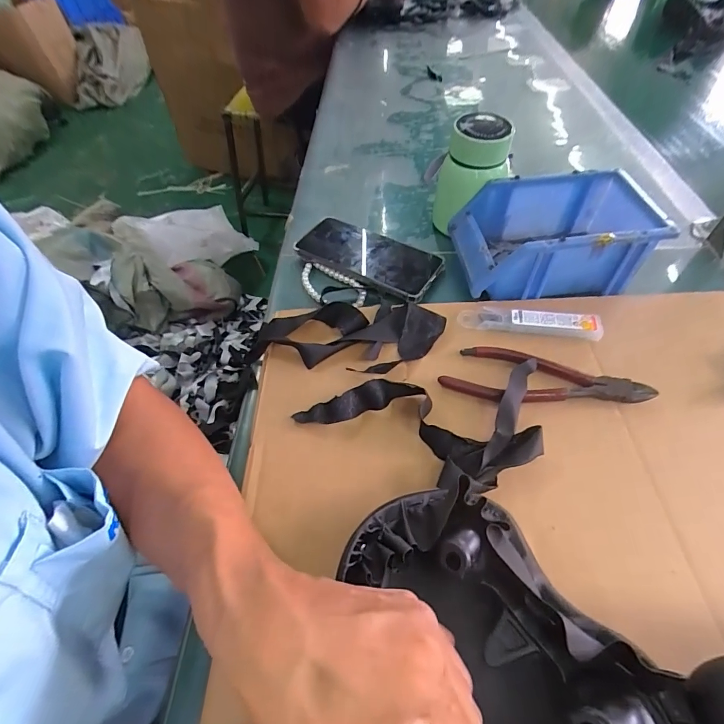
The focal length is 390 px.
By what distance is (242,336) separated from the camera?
1.302m

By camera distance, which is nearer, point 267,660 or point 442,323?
point 267,660

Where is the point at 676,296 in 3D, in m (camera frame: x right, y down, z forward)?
(0.314, -0.066, 0.390)

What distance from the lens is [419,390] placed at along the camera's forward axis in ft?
1.050

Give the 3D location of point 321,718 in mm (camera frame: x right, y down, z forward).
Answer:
(-14, 122, 133)

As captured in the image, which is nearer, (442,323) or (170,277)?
(442,323)

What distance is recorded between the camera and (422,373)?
34.7 cm

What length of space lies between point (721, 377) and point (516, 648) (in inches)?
11.68

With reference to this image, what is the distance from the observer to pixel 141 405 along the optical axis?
25.0 cm

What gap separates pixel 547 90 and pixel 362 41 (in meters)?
0.692

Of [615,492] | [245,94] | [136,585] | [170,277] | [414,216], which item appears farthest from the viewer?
[245,94]

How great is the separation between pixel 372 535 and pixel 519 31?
1.586 meters

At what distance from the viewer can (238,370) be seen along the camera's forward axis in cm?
117.6

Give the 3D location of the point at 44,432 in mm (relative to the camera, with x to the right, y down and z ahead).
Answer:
(-161, 35, 197)

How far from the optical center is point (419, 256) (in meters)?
0.440

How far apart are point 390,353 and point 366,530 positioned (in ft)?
0.578

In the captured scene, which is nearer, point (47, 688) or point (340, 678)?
point (340, 678)

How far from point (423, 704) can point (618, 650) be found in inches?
3.70

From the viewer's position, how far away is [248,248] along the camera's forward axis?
5.399 ft

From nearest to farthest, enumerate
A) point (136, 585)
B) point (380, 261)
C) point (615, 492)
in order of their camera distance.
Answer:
point (615, 492) → point (136, 585) → point (380, 261)

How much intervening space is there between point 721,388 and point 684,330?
6.6 centimetres

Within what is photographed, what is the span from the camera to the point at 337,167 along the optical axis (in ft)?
2.019

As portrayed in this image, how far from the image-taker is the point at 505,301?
1.288 feet
